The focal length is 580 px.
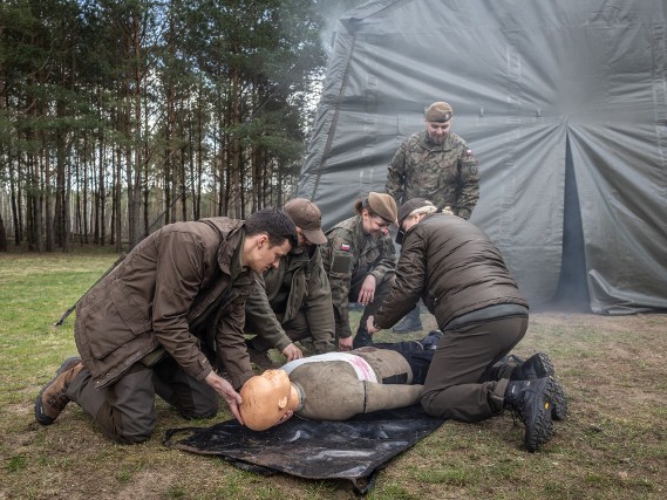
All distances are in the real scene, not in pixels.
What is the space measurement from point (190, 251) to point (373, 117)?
467 centimetres

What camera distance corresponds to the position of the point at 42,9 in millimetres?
17343

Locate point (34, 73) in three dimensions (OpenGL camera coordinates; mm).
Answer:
(-8483, 5024, -16133)

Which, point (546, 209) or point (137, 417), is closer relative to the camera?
point (137, 417)

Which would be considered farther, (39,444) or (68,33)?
(68,33)

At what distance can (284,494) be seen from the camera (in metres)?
2.38

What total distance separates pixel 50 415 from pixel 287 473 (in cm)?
147

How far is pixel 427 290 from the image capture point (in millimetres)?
3620

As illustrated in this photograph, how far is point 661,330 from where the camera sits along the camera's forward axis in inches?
224

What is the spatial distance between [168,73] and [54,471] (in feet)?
54.9

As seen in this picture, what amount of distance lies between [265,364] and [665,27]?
19.3 feet

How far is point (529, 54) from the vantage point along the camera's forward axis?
22.2ft

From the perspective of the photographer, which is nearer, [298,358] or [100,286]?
[100,286]

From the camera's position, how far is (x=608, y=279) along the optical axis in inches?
258

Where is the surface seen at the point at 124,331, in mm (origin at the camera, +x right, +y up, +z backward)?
(-1041, -409, -2845)

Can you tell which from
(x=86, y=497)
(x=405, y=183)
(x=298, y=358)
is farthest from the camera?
(x=405, y=183)

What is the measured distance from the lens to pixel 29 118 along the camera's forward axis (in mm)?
16114

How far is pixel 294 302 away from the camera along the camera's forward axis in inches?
168

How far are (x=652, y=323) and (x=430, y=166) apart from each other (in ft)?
9.21

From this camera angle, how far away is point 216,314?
314cm

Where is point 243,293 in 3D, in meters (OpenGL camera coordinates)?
(-0.48, -0.23, -3.08)

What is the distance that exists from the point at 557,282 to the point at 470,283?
3806 millimetres

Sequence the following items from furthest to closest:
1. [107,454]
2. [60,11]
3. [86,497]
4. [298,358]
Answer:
[60,11] > [298,358] > [107,454] > [86,497]
